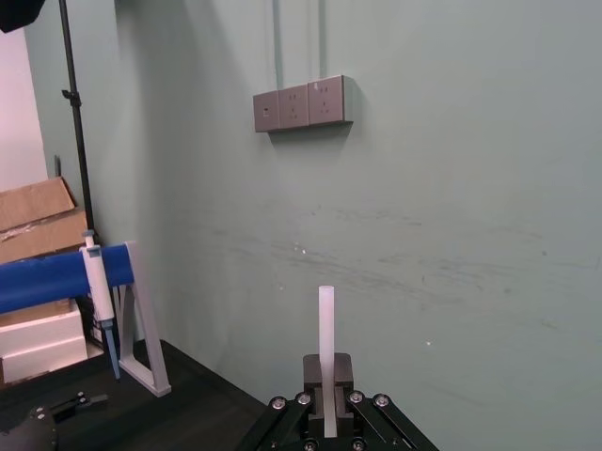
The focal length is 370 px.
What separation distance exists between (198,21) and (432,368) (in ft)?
3.525

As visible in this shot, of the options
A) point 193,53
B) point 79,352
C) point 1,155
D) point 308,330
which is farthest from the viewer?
point 1,155

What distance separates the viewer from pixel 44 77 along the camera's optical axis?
203.0 cm

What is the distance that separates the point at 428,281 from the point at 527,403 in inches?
9.91

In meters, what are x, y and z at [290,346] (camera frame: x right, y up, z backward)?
(-0.039, -0.307, -0.989)

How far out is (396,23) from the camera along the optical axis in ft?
2.170

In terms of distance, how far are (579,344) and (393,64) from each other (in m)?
0.552

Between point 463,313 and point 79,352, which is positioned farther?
point 79,352

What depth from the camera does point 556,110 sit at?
0.525 metres

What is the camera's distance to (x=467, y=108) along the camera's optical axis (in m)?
0.605

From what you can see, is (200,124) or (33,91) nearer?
(200,124)

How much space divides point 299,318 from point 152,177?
0.797 metres

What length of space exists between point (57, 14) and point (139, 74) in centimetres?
90.7

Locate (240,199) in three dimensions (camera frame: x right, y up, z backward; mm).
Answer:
(-179, 89, -1032)

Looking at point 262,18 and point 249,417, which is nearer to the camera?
point 249,417

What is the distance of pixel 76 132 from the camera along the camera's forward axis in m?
1.015

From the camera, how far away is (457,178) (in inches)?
24.87

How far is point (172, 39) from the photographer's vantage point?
1.136 meters

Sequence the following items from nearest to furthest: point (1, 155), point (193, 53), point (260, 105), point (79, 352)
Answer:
point (260, 105), point (193, 53), point (79, 352), point (1, 155)

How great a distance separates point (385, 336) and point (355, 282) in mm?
130

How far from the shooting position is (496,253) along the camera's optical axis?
0.608m

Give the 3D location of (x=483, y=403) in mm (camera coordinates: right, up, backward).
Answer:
(322, -310, -660)

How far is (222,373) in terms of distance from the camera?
4.095ft
